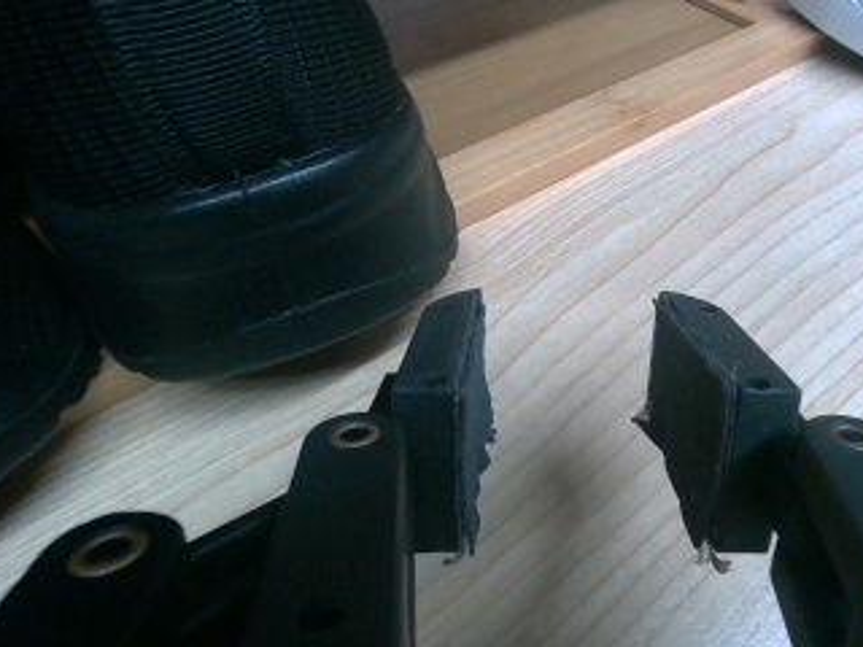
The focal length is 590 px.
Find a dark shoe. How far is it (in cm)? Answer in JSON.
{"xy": [211, 119], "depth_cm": 8.9}
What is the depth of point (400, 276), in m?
0.119
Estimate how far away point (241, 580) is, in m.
0.060
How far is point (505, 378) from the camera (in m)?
0.139
